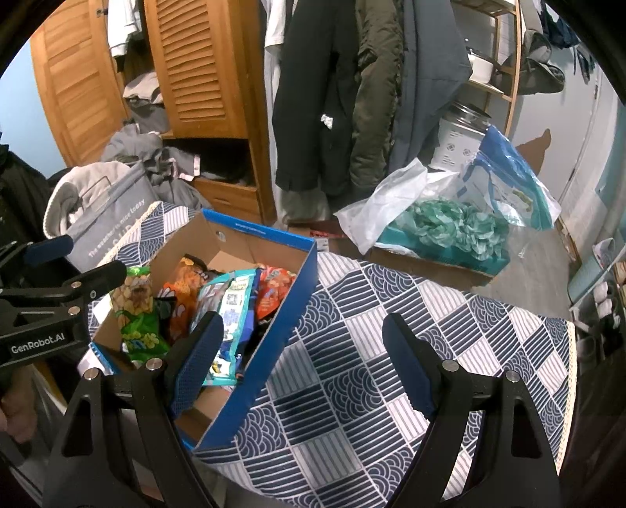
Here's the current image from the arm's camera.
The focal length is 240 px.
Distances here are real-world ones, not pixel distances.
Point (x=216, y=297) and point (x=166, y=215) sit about 0.410 m from each other.
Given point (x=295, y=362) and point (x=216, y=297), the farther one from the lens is point (x=295, y=362).
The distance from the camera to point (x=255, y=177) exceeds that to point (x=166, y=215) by 0.258 m.
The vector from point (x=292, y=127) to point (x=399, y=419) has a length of 0.623 m.
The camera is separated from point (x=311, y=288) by 0.380 m.
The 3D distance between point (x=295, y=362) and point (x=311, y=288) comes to 0.118 m.
